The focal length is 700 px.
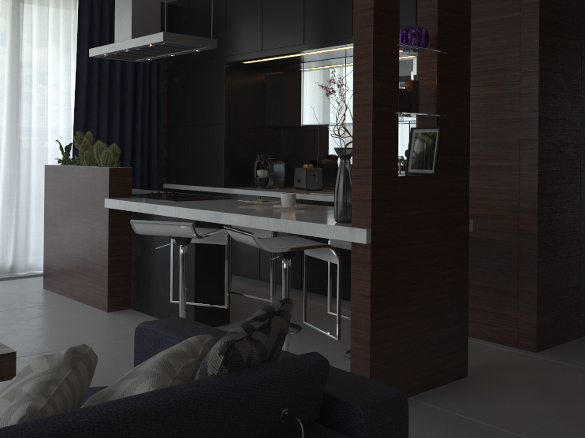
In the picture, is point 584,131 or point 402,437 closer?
point 402,437

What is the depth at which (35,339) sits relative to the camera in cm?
394

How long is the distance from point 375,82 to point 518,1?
1477mm

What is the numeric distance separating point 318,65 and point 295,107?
44 centimetres

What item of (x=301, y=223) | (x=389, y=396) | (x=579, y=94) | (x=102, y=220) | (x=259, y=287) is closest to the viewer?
(x=389, y=396)

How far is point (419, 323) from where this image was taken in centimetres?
322

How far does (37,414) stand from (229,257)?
3050 millimetres

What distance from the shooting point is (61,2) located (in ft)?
19.8

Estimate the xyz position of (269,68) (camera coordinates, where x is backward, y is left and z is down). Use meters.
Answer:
(-6.32, 0.21, -1.38)

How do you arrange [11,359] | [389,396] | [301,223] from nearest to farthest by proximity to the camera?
1. [389,396]
2. [11,359]
3. [301,223]

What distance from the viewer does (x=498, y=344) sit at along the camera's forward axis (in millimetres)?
4118

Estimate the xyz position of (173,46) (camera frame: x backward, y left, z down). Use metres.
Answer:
(-4.67, 0.81, -1.19)

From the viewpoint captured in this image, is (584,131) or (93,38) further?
(93,38)

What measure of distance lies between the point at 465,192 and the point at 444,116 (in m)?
0.40

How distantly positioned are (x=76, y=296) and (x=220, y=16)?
274 cm

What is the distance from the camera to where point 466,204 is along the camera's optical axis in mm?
3419

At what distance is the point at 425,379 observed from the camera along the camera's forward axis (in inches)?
129

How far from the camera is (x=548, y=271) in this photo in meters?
4.01

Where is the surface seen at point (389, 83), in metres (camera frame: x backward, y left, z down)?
(-2.97, -0.42, -0.58)

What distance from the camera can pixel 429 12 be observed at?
3.20m

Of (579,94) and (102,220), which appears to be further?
(102,220)

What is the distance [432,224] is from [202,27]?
12.4ft

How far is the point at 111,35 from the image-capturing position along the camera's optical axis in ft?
20.8
